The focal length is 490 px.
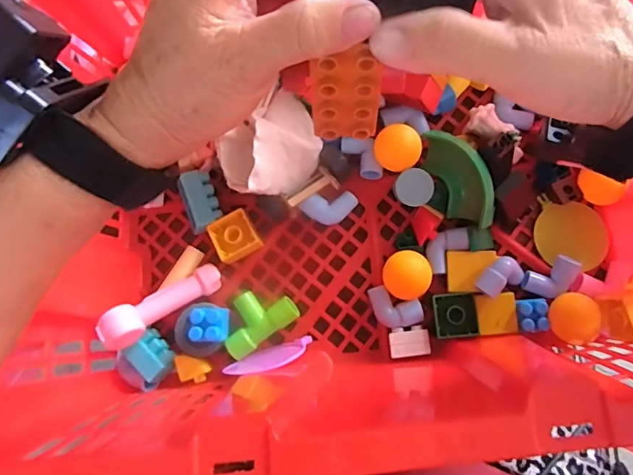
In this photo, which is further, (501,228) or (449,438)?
(501,228)

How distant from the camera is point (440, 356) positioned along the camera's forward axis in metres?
0.363

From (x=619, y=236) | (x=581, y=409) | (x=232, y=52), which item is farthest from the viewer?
(x=619, y=236)

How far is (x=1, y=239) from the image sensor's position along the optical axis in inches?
7.92

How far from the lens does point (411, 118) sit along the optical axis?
396 millimetres

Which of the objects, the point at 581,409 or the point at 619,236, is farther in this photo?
the point at 619,236

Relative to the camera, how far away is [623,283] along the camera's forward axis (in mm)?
347

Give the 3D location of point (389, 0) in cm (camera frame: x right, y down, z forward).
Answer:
(2.7, -8.6, 16.8)

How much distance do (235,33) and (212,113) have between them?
0.034 m

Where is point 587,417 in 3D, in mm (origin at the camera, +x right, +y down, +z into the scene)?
(125, 82, 219)

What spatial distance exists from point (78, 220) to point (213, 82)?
0.081m

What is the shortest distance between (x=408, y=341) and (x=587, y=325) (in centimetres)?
12.9

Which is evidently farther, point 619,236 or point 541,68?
point 619,236

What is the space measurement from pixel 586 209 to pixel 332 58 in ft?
0.928

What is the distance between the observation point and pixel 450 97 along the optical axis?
383 mm

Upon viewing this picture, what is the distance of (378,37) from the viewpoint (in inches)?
6.57

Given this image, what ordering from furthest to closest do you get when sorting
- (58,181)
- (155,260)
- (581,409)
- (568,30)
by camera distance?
(155,260) > (581,409) > (58,181) > (568,30)

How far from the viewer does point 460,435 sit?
0.736 feet

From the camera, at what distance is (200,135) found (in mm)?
202

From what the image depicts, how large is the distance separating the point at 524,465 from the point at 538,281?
15.6cm

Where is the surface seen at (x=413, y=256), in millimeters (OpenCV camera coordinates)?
(76, 13, 368)

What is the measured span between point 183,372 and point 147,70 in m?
0.254

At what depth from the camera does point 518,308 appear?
35.7cm
